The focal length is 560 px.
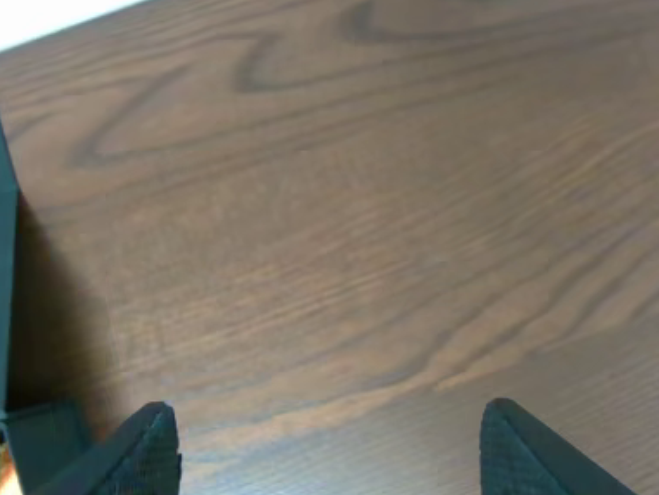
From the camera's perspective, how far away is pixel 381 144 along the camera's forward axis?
0.411 metres

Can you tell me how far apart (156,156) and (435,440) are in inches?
11.15

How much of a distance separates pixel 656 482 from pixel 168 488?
384mm

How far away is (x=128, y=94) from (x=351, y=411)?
0.287 metres

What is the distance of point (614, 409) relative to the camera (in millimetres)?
376

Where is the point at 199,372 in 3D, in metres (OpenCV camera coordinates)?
(-0.090, 0.087, 0.391)

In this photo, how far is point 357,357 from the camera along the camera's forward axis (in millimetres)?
388

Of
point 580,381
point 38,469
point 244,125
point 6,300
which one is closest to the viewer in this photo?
point 38,469

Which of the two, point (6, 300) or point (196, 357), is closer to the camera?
point (6, 300)

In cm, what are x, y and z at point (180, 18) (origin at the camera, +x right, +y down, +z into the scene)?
(-11.6, -17.9, 43.3)

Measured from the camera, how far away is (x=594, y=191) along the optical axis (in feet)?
1.310

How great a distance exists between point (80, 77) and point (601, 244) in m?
0.406

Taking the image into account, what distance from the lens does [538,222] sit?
397 millimetres

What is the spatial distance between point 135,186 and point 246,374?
0.161m

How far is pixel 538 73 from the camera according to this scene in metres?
0.414

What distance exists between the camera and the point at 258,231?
1.328ft

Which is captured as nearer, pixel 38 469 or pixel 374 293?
pixel 38 469

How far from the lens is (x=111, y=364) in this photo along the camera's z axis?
39.4 cm

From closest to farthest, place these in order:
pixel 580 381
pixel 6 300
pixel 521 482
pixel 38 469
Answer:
pixel 521 482
pixel 38 469
pixel 6 300
pixel 580 381

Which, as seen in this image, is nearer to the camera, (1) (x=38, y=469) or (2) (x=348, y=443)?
(1) (x=38, y=469)

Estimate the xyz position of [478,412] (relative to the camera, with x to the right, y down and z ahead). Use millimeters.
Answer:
(100, 111, 380)

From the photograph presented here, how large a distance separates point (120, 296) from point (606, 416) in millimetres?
344

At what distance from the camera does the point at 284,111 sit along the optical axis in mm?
418
